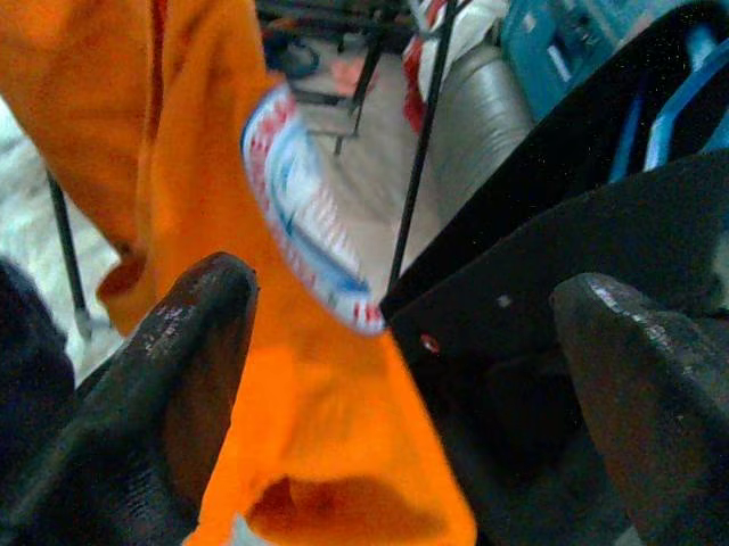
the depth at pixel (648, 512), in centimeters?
7.1 centimeters
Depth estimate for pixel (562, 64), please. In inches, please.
26.8 inches
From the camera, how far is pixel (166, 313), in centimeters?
7.2 centimeters
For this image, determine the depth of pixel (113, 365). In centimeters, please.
6.4 centimeters
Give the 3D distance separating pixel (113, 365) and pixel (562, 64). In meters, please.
0.766 meters
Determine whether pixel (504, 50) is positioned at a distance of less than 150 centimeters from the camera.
yes
